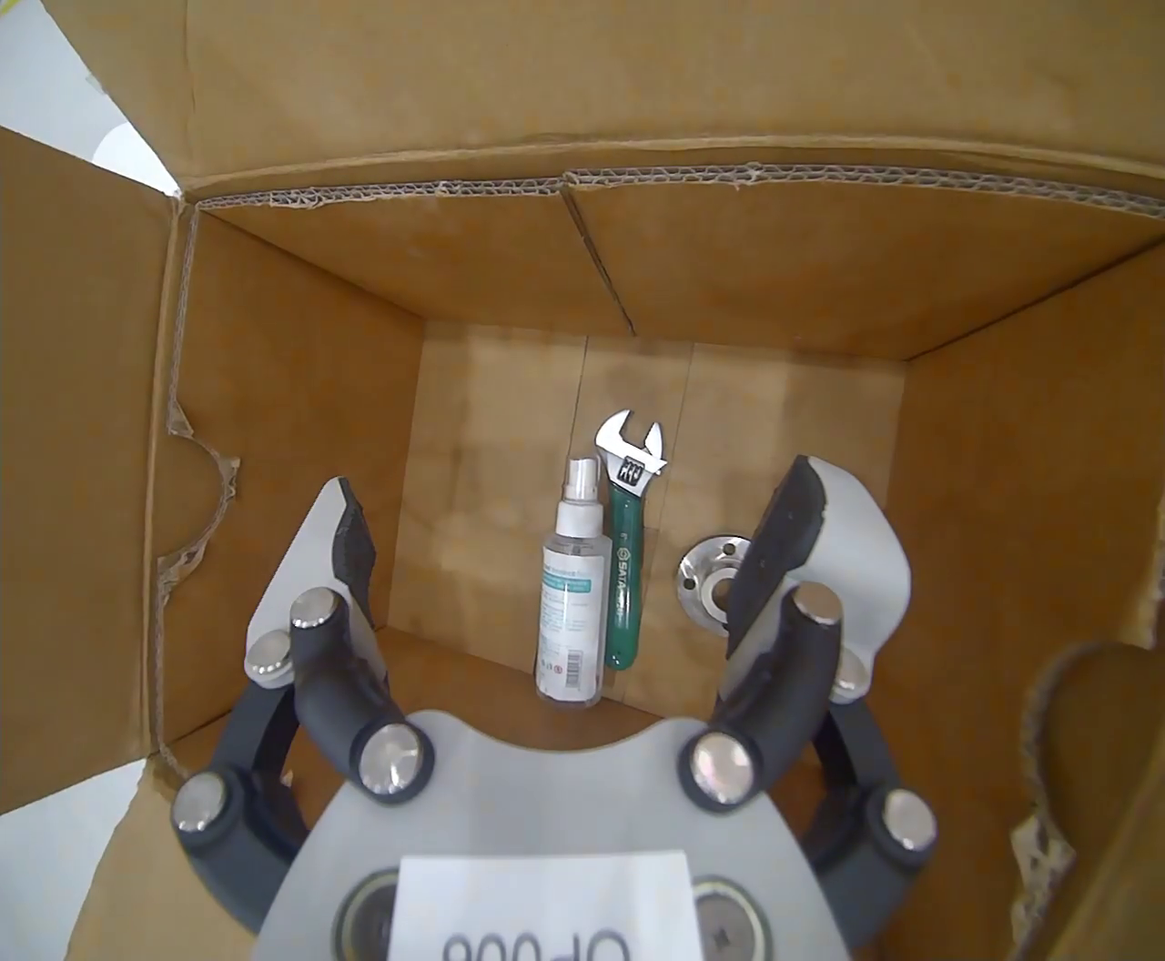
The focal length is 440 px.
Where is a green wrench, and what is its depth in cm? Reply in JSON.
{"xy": [622, 563], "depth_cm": 25.1}
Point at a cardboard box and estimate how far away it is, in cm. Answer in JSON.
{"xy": [272, 408], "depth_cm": 20.2}
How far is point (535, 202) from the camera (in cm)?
12.6
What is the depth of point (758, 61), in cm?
7.9
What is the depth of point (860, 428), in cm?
22.0
